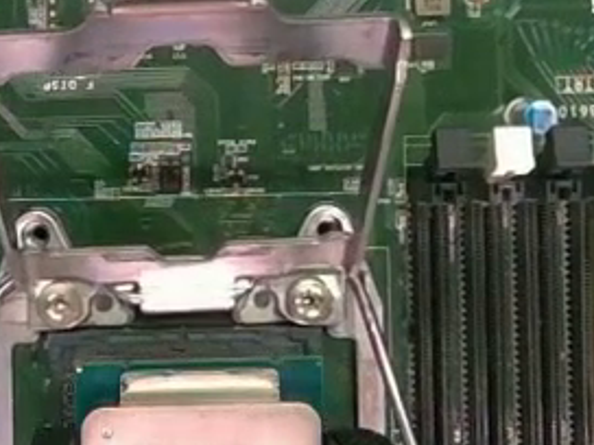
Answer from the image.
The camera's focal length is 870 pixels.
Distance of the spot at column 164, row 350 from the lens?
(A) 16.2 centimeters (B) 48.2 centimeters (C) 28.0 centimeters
A
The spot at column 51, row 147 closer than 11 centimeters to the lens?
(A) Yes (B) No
B
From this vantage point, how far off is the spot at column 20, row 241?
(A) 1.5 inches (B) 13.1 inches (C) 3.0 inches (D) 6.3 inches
D
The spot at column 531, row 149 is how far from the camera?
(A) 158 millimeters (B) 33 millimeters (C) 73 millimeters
A
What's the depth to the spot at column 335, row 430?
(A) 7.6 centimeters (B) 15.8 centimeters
B
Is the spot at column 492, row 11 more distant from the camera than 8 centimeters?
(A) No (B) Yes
B
